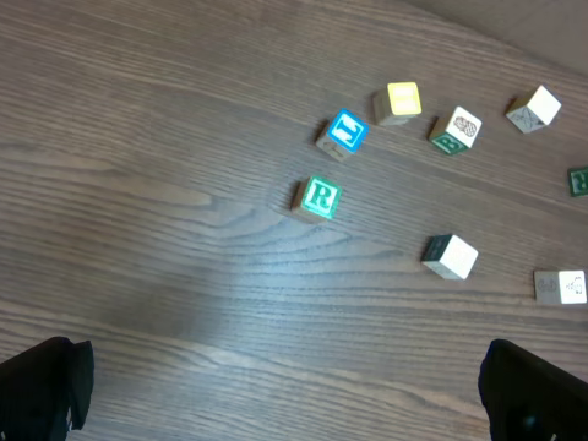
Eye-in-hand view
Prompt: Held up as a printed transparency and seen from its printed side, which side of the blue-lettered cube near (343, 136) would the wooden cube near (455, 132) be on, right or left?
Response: Right

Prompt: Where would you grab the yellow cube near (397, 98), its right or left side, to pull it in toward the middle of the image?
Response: Left

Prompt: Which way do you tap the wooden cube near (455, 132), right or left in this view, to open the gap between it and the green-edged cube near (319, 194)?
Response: Right

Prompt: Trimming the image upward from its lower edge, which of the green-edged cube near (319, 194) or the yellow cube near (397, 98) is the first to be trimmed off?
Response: The green-edged cube

